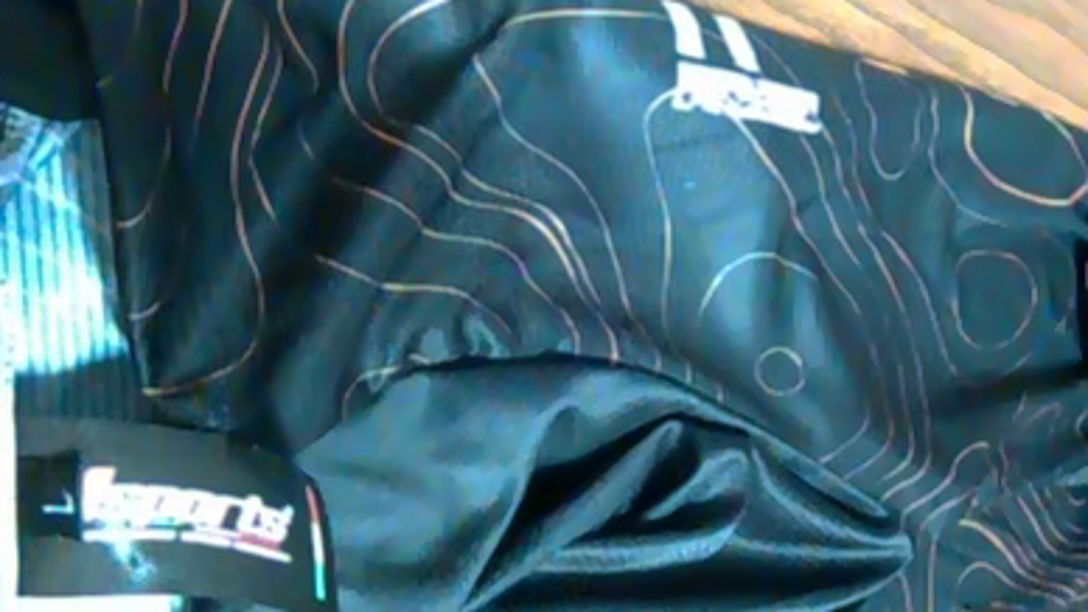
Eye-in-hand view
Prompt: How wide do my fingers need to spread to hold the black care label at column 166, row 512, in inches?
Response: 0.9

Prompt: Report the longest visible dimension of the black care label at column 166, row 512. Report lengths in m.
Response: 0.044

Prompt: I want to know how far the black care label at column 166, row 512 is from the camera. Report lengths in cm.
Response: 13.4

